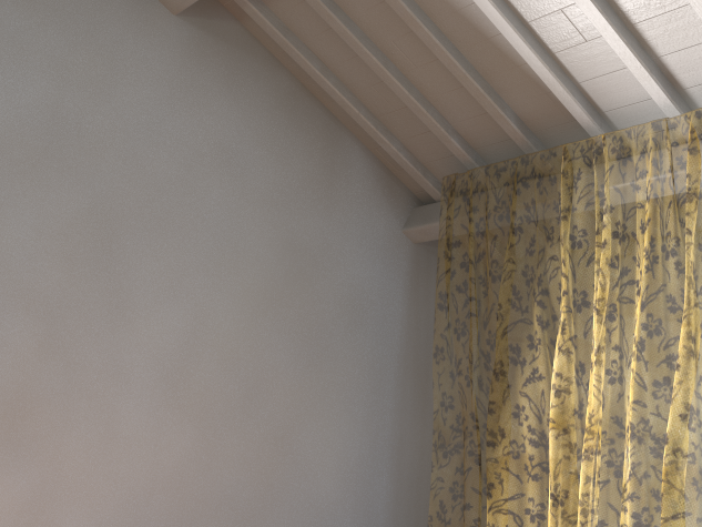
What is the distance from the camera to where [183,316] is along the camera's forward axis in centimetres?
508

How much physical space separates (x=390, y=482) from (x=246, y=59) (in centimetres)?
258

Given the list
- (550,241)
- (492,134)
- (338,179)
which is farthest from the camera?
(550,241)

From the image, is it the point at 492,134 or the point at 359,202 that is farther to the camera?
the point at 359,202

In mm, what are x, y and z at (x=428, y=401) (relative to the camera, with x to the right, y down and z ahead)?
(475, 845, 6048)

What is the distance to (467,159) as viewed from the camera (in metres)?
5.51

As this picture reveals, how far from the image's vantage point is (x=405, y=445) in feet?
19.4

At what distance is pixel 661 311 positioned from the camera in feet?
44.6

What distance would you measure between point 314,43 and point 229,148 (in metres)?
0.73

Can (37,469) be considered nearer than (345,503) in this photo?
Yes

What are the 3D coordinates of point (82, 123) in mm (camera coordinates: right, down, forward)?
(-1336, -696, 4858)

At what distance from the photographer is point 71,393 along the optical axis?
15.3ft

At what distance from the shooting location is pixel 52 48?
481 centimetres

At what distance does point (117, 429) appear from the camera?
4787 millimetres

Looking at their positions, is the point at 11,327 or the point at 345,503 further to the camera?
the point at 345,503

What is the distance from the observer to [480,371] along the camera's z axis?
47.9 feet

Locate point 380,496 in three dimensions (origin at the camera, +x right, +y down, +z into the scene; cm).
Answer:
(17, 137, 574)

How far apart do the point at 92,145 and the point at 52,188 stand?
312 mm

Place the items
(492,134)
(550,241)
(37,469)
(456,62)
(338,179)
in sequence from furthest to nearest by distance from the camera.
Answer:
(550,241) → (338,179) → (492,134) → (456,62) → (37,469)

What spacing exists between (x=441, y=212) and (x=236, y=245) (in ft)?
33.8

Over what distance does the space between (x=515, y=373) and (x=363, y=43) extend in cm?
1076

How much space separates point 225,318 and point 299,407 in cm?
68

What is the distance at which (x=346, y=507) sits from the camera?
220 inches
